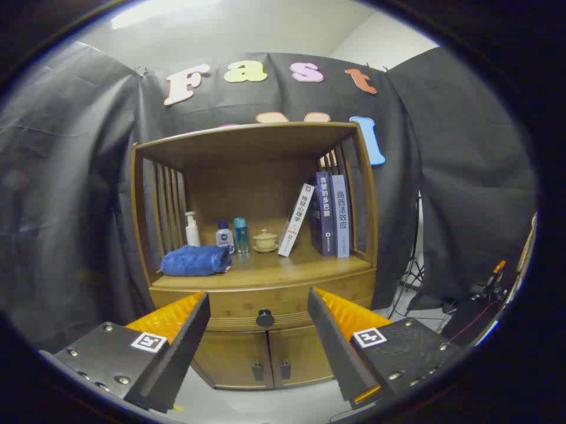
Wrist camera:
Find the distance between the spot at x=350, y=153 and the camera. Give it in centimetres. 79 cm
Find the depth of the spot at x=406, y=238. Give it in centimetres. 94 cm
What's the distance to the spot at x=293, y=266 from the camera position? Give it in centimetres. 48 cm
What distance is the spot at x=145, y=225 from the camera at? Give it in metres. 0.37 m
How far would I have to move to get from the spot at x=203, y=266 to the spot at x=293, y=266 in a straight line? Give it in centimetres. 23 cm
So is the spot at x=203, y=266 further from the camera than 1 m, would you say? No
